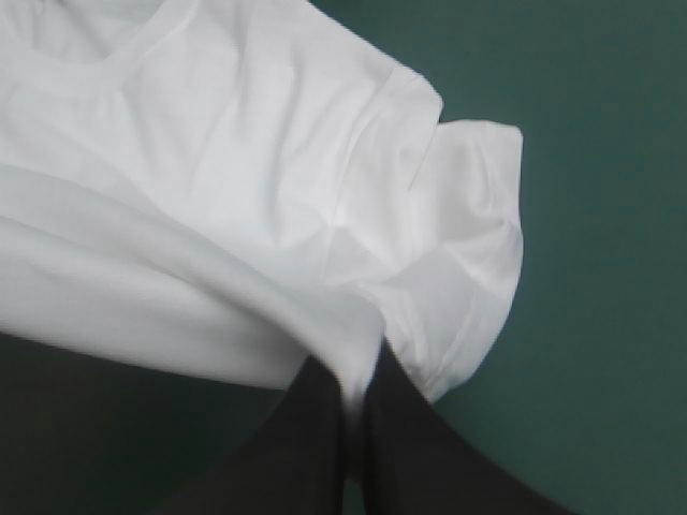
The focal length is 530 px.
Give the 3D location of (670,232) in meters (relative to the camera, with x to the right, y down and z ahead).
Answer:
(0.171, 0.000, 0.279)

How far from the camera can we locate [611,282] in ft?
0.899

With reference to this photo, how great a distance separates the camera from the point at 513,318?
0.274 meters

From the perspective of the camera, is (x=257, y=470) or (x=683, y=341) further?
(x=683, y=341)

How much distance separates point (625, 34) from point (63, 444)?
38.8cm

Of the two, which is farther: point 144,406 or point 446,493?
point 144,406

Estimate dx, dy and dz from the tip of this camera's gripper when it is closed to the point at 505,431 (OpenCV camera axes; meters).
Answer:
(0.077, 0.064, 0.135)

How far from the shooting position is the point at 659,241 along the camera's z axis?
0.278 meters

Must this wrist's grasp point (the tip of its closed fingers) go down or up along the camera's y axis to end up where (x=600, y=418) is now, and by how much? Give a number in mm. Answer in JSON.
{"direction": "down", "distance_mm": 57}

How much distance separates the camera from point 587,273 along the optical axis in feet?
0.909

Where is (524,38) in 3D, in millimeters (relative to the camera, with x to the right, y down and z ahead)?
(111, -119, 326)

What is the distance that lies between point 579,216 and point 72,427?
289mm

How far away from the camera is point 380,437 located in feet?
0.256

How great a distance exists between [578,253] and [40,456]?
29.7 cm

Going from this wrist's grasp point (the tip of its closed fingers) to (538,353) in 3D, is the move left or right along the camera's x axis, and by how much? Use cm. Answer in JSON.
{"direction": "right", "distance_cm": 9.7}

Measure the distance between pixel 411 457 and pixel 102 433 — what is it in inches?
9.94

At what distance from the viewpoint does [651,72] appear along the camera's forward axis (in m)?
0.310

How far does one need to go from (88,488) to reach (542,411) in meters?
0.227

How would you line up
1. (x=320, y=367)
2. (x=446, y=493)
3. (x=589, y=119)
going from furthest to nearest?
1. (x=589, y=119)
2. (x=320, y=367)
3. (x=446, y=493)

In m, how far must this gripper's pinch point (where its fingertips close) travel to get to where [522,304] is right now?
0.179

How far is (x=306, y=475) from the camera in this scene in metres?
0.067

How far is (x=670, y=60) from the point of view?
311 mm

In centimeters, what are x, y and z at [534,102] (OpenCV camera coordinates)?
(11.2, -7.6, 31.2)

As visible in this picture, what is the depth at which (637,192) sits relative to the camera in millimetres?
288

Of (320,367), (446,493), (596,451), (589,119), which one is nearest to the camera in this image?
(446,493)

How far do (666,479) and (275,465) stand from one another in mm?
248

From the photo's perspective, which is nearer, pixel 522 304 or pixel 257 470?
pixel 257 470
